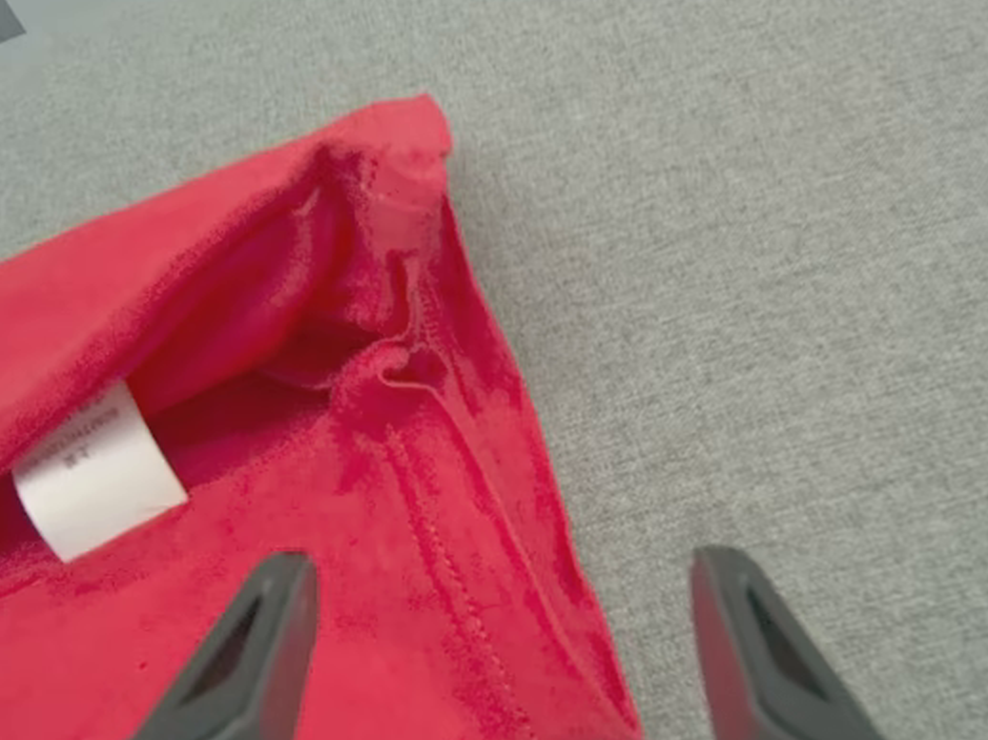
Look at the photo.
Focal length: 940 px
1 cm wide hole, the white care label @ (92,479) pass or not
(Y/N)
N

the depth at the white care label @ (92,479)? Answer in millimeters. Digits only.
180

